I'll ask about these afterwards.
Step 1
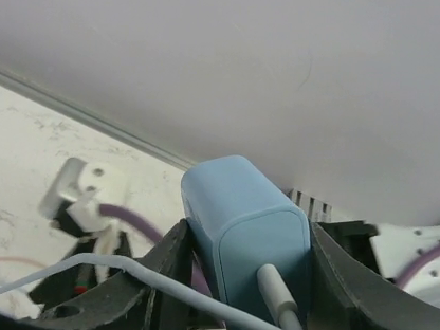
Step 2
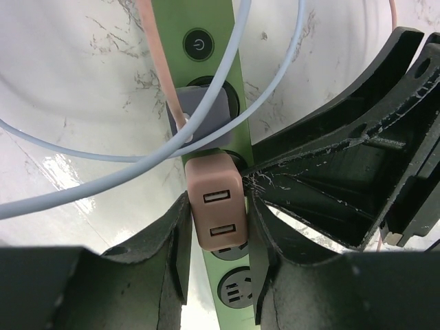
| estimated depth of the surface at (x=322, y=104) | 223 mm |
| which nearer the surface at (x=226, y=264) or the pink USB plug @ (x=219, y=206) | The pink USB plug @ (x=219, y=206) |
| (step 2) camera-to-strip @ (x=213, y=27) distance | 150 mm |
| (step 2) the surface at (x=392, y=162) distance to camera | 124 mm |
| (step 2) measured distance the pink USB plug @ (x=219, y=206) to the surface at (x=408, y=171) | 84 mm |
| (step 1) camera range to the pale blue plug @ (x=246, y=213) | 112 mm |
